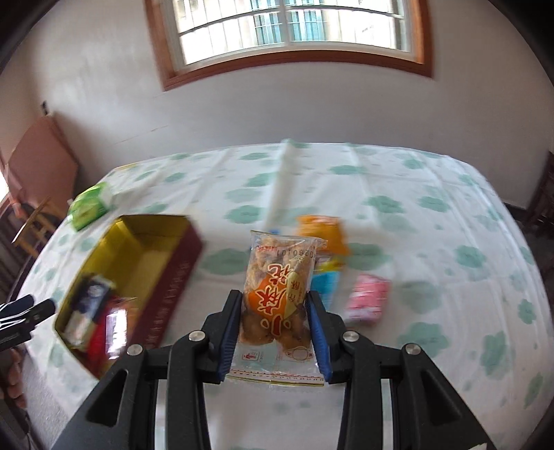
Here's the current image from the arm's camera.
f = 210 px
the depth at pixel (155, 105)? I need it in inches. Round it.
Approximately 41 in.
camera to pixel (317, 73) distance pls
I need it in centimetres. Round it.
Approximately 80 cm.
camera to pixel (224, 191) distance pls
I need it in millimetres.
Approximately 387 mm.
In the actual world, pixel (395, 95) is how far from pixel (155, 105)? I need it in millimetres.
Approximately 1434 mm.
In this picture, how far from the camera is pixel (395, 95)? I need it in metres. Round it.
Approximately 0.77 m.
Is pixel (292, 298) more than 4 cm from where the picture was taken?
Yep.
